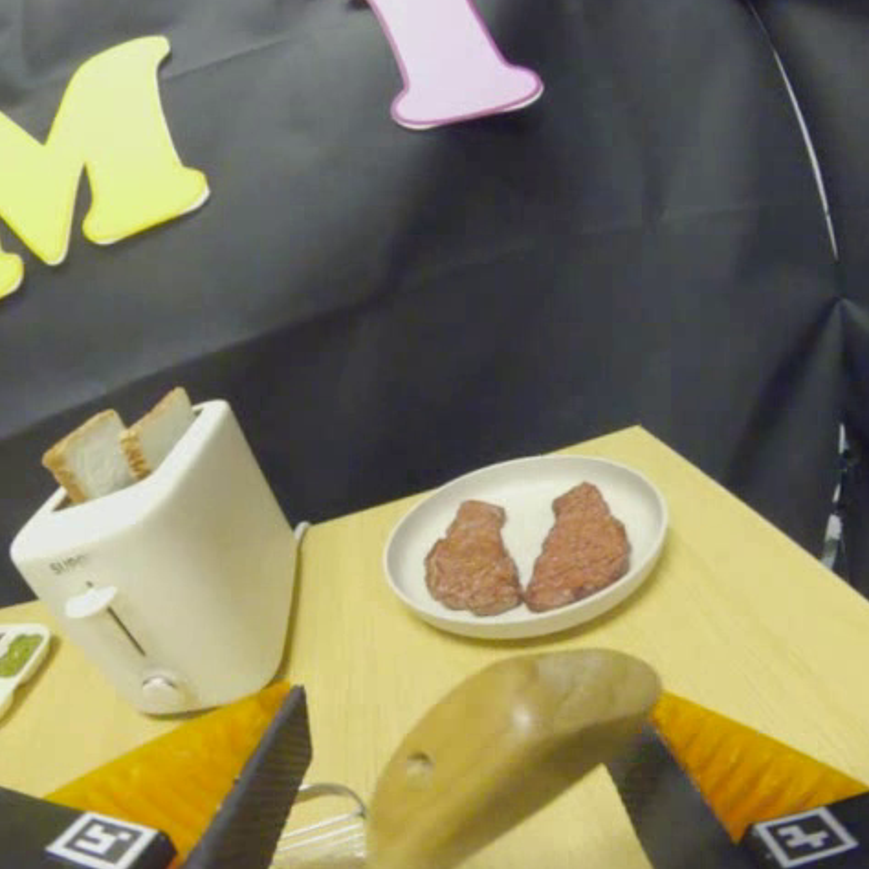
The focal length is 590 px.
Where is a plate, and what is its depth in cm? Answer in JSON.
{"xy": [521, 484], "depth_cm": 46.7}
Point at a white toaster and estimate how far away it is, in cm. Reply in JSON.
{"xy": [164, 561], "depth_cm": 28.0}
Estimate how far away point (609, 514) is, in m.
0.40
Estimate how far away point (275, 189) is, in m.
0.54
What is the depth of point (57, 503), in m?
0.32
